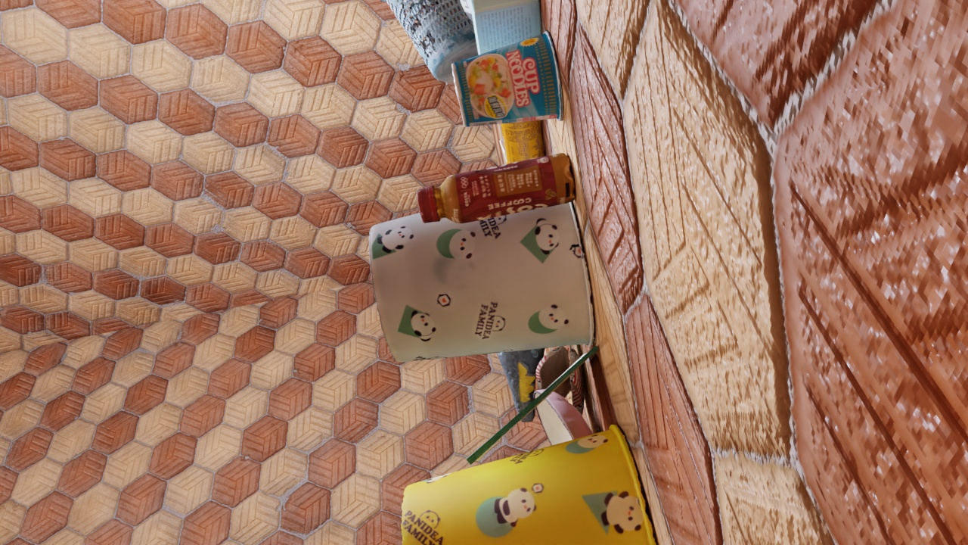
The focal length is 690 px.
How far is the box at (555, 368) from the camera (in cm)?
111.2
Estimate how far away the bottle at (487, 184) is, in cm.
78.9
